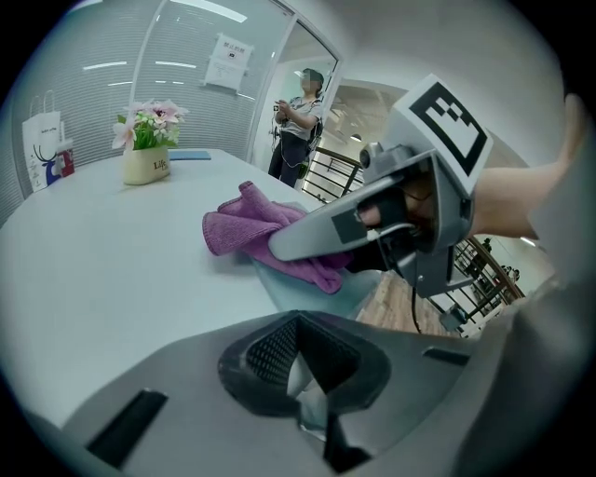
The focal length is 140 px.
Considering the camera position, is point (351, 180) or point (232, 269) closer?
point (232, 269)

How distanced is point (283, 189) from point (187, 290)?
0.341 meters

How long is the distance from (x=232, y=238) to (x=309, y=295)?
9.2 cm

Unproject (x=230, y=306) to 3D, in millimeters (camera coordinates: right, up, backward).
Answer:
(-55, -56, -105)

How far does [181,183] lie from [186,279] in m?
0.273

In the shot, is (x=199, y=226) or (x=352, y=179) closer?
(x=199, y=226)

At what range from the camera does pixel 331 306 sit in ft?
0.412

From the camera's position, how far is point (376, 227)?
4.03 inches

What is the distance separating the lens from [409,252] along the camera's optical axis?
11.3 cm

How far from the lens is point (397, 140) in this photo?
95 millimetres

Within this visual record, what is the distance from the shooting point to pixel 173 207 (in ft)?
0.597

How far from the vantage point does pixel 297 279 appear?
0.466 feet

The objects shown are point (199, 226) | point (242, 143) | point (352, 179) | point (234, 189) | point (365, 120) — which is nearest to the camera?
point (199, 226)

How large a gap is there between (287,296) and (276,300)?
0.035 ft

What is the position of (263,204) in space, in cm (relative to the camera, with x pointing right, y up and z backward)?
(-3.1, 3.3, -12.4)

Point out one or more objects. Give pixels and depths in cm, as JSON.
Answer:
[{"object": "cloth", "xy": [250, 227], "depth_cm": 12.3}]

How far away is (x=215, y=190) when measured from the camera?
26.6 centimetres

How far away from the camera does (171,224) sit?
0.153 metres
